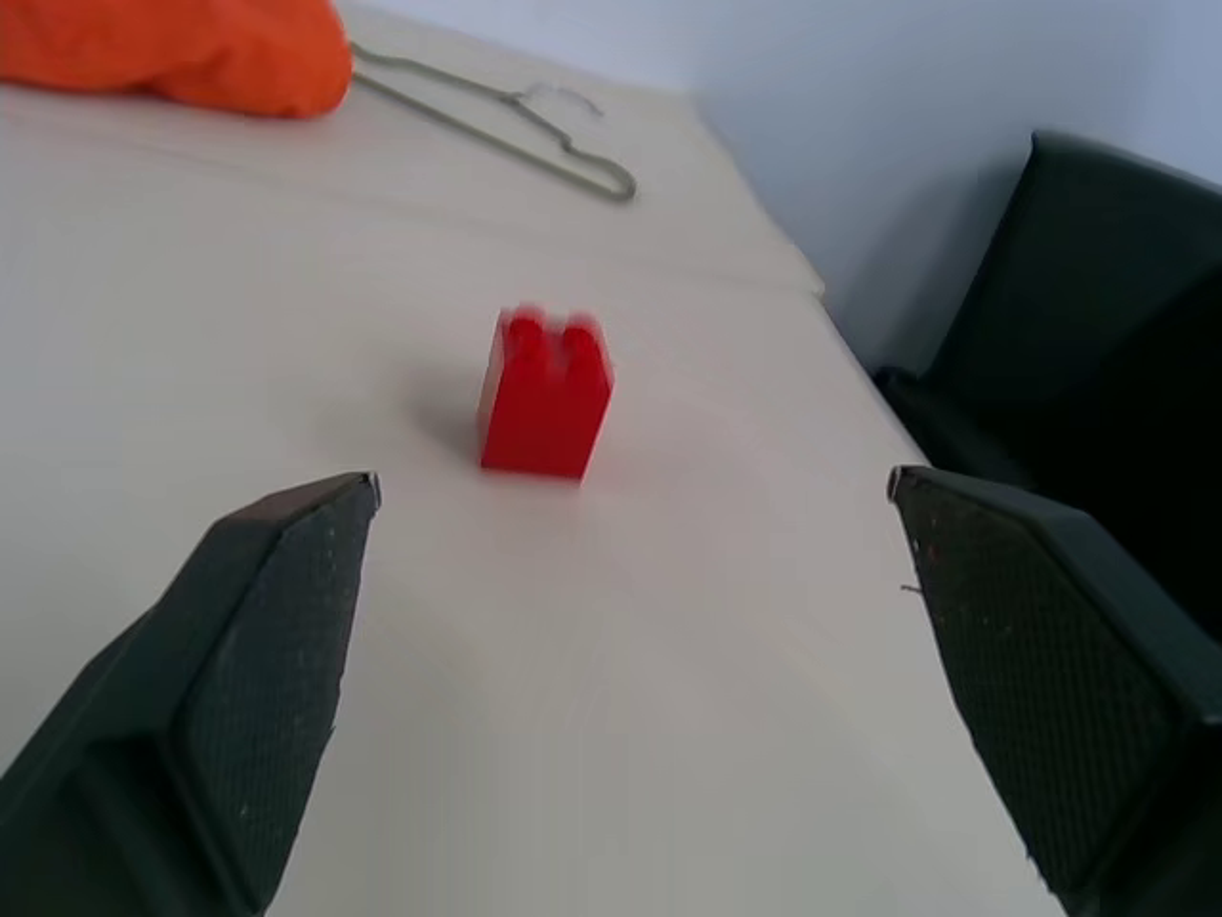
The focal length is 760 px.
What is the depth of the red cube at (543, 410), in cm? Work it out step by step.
Physical size ≈ 4.8 cm
Opposite edges: (534, 473), (557, 322)
Size in pixels = √((557 − 534)² + (473 − 322)²) = 153 px
Depth = focal length × physical size ÷ size in pixels = 760 × 4.8 ÷ 153 = 23.8 cm
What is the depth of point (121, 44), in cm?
33.3
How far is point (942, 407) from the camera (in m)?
0.796
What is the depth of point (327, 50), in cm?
38.5
